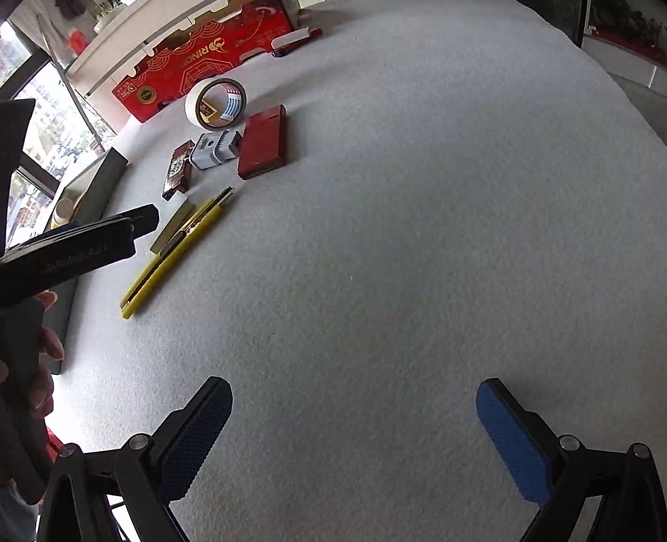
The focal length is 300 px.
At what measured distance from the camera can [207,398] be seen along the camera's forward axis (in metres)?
0.088

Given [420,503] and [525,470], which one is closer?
[525,470]

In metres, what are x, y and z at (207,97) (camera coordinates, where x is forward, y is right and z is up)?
(0.307, -0.163, 0.225)

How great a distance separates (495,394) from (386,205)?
107 mm

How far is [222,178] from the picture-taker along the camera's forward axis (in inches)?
8.27

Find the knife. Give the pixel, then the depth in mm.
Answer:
[177,250], 183 mm

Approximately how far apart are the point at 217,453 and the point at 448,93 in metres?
0.278

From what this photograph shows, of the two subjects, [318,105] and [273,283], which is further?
[318,105]

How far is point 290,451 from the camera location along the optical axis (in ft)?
0.380

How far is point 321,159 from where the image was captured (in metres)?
0.184

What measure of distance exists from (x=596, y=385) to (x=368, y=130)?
19.8cm

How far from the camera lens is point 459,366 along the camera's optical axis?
0.110 meters

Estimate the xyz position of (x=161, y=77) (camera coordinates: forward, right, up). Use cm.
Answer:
(31.0, -25.7, 28.9)

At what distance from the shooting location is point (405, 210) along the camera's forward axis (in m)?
0.149

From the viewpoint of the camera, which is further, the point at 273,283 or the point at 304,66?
the point at 304,66

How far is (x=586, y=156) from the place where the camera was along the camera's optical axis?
12.8 centimetres

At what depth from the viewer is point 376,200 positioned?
0.157m
